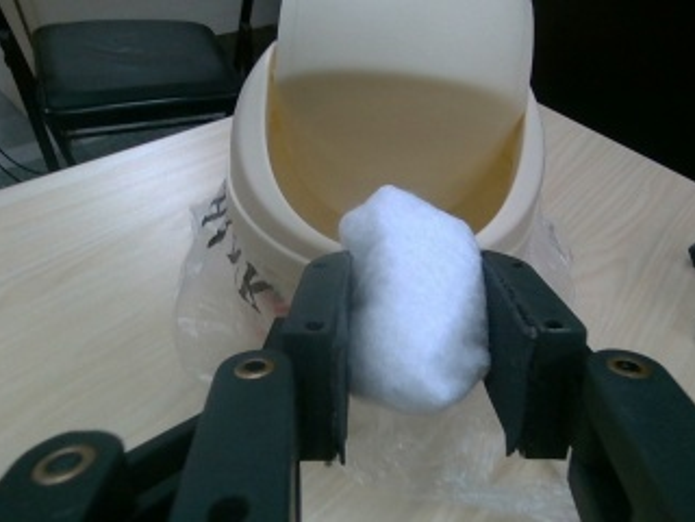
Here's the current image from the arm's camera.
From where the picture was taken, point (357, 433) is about 20.4 cm away.
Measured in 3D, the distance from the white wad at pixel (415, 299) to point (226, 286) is 13.6 cm.
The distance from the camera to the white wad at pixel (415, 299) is 9.2 cm.
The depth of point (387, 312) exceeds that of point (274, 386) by 2.6 cm.
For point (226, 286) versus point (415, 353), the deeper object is point (226, 286).
